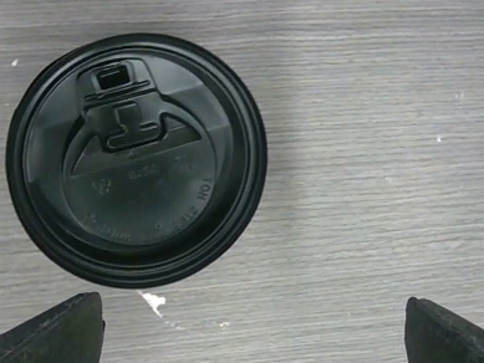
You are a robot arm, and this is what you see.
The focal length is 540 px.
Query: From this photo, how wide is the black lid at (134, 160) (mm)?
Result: approx. 93mm
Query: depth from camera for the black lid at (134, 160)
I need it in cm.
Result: approx. 19.7cm
